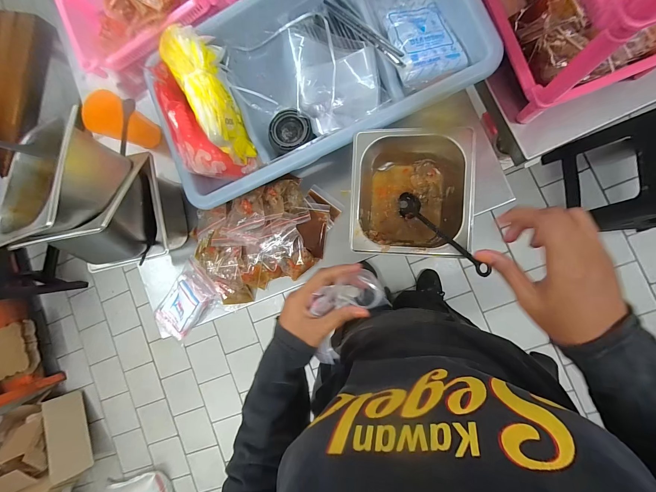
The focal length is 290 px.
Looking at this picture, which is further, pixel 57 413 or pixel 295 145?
pixel 57 413

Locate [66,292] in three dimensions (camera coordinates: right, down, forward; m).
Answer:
(-1.426, 0.255, 1.557)

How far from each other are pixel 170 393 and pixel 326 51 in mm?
1718

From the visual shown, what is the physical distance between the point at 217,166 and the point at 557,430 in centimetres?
51.2

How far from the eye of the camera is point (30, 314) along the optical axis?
1526mm

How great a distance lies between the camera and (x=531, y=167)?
117.7 cm

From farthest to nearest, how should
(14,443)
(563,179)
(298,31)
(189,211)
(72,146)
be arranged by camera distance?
(14,443) > (563,179) > (189,211) > (298,31) > (72,146)

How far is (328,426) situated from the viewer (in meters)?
0.232

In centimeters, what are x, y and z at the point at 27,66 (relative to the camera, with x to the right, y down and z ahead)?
(-118.9, -70.9, 112.9)

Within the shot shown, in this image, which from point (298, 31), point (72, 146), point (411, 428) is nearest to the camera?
point (411, 428)

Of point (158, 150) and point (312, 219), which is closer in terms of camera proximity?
point (312, 219)

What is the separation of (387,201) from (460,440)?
361mm

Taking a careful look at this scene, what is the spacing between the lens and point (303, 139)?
45.7cm

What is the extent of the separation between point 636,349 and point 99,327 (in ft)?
6.625

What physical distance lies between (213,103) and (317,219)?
229 millimetres

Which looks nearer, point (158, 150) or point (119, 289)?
point (158, 150)

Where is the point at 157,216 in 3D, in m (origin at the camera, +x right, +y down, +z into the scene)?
(-0.278, -0.048, 0.467)

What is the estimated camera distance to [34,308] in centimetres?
152.9

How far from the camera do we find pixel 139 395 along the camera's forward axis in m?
1.495

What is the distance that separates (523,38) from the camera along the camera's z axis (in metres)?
0.407

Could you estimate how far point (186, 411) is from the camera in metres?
1.497

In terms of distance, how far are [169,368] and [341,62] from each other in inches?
64.78

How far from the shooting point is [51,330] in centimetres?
152.5
